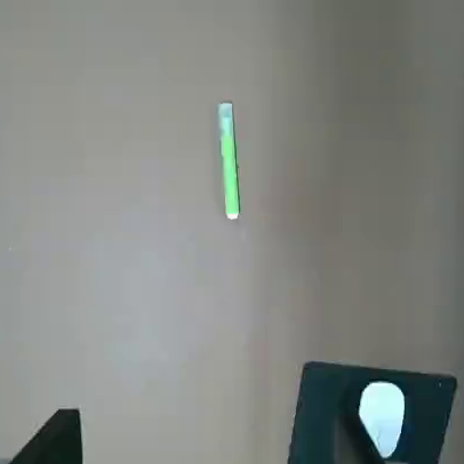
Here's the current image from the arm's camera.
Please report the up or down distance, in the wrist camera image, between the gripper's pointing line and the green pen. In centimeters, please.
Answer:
up 15.2
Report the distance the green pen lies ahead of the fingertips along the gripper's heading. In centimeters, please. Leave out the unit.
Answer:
38.7
